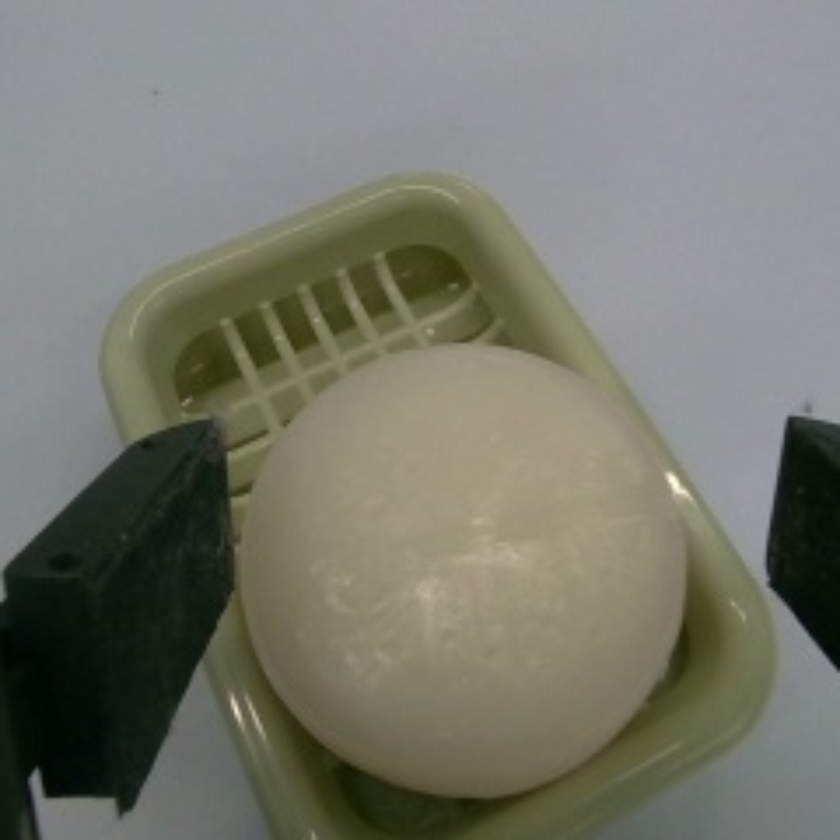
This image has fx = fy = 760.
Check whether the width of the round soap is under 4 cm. Nope.
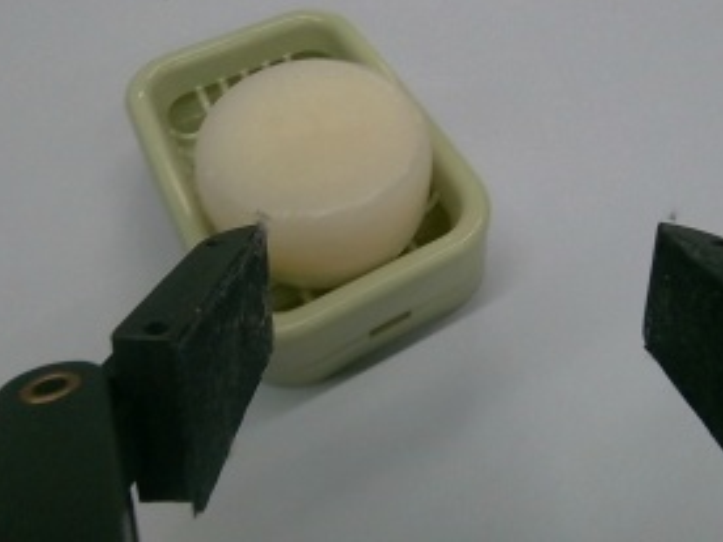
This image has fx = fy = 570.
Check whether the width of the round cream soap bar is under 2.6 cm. Nope.
